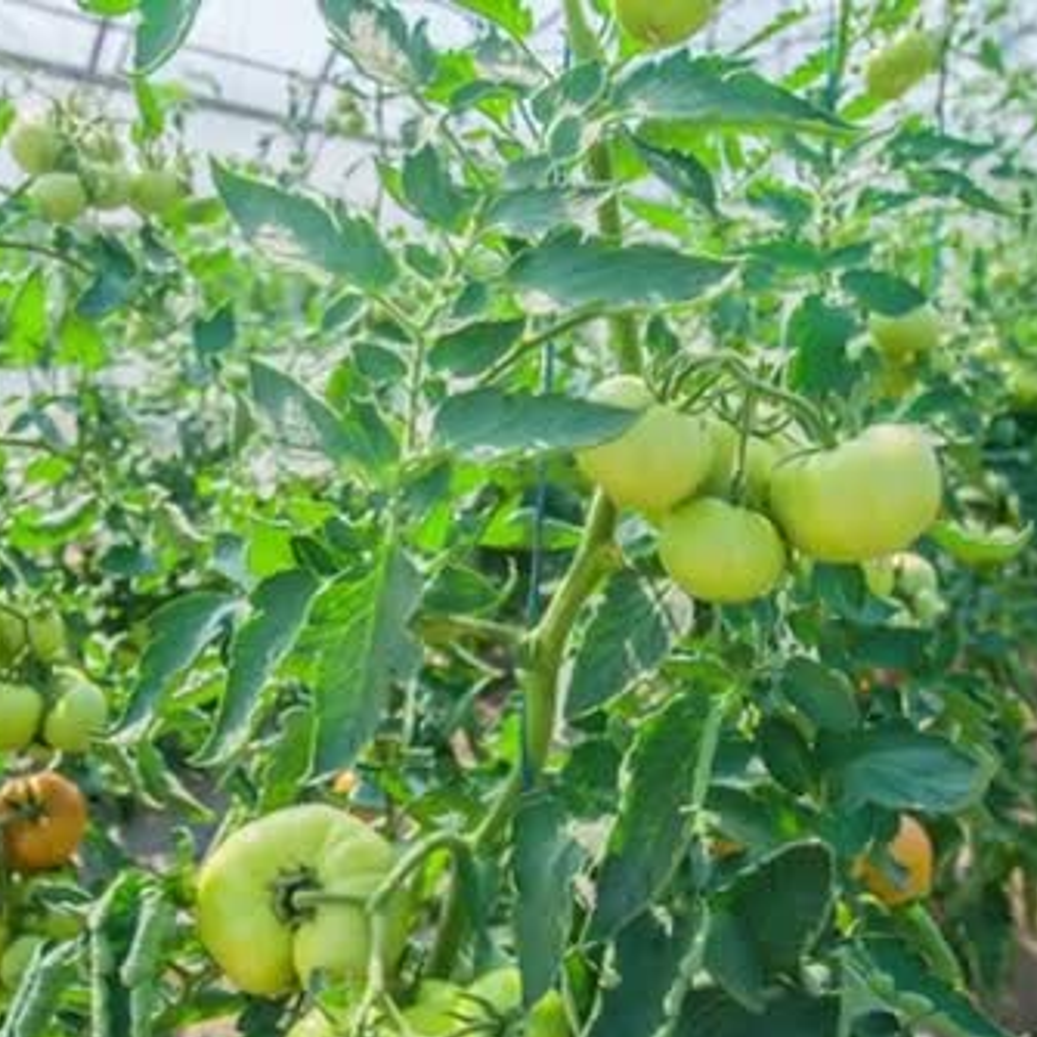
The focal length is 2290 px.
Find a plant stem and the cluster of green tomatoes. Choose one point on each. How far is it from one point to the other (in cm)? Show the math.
Plant stem: pixel (561, 633), depth ≈ 104.3 cm
Cluster of green tomatoes: pixel (20, 803), depth ≈ 143.9 cm
Gap across the image ≈ 34.0 cm
Depth gap = 143.9 - 104.3 = 39.6 cm
Total distance = √(gap across the image² + depth gap²) = √(34.0² + 39.6²) = 52.2 cm
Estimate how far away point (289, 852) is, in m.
1.001
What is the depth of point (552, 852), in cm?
96.0
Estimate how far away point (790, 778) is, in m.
1.040
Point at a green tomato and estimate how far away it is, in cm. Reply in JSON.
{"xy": [270, 886], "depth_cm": 99.6}
